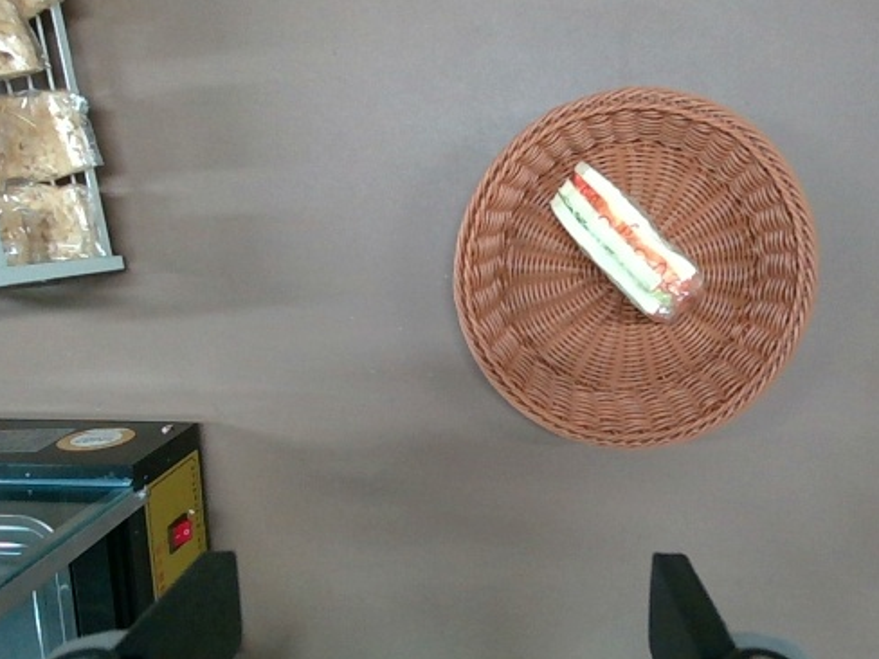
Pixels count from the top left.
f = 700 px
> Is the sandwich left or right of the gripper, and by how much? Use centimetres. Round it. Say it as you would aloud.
right: eleven centimetres
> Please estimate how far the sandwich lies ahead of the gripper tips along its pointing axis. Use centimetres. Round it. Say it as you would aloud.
thirty-seven centimetres
